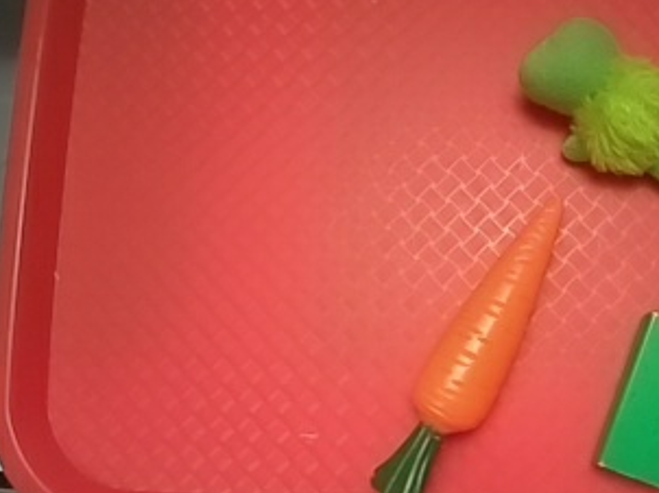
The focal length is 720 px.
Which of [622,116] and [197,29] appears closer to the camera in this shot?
[622,116]

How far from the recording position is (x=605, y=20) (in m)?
0.30

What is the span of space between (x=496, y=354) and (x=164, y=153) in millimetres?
162

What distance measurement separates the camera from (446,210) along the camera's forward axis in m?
0.29

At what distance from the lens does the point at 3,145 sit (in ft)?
1.12

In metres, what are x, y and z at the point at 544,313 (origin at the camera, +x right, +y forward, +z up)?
(0.083, 0.275, -0.025)

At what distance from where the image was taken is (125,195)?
0.32m

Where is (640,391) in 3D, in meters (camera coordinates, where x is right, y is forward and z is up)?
(0.112, 0.246, -0.052)

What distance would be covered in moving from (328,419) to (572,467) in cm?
9.7

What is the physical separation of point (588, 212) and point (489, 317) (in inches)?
2.42

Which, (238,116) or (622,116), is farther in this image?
(238,116)

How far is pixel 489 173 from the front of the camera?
0.29m

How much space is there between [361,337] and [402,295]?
0.077 feet

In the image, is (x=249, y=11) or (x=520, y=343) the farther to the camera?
(x=249, y=11)

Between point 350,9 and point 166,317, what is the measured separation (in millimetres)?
150

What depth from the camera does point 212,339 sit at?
298 millimetres

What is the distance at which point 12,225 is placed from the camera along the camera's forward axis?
0.31 m

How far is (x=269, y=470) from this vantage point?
0.28 metres

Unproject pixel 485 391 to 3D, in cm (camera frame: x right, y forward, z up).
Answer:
(5.6, 25.8, -5.3)

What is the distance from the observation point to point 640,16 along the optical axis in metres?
0.29

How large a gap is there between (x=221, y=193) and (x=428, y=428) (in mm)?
130
